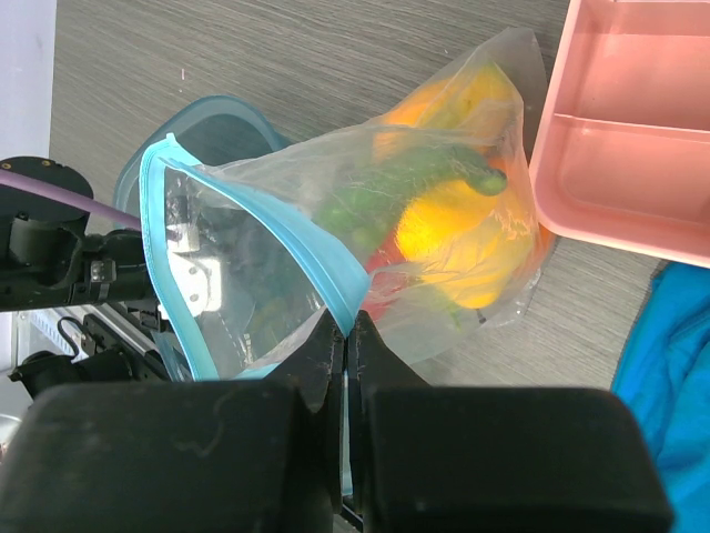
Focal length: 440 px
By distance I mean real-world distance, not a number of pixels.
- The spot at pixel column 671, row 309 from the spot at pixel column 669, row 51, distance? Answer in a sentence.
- Measured in 3D, the distance from the spot at pixel column 671, row 309 to the spot at pixel column 669, row 51 is 16.3 cm.
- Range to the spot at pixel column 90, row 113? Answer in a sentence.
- From the viewpoint of this photo, the spot at pixel column 90, row 113 is 55.9 cm away.
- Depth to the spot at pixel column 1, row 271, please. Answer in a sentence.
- The estimated depth of the spot at pixel column 1, row 271 from the camera is 28.0 cm.
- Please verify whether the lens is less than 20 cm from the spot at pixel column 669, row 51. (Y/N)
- N
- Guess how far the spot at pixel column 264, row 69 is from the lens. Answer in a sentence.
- Along the camera's viewing axis, the spot at pixel column 264, row 69 is 41.7 cm out.
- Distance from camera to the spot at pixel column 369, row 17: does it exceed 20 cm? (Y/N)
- Y
